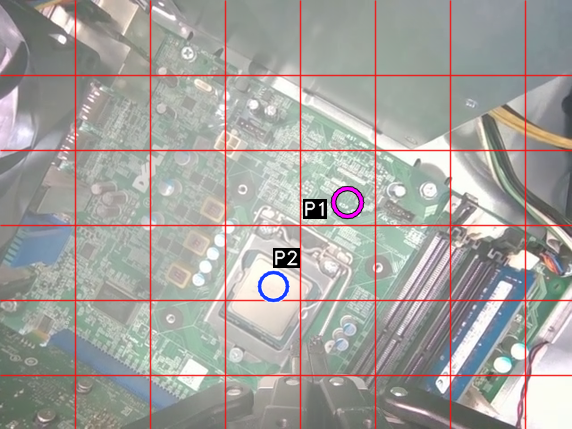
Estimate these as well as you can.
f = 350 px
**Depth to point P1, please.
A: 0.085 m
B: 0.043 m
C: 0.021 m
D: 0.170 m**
D

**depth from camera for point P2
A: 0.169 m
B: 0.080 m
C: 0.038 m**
A

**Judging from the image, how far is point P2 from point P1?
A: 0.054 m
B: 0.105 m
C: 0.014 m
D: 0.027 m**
A

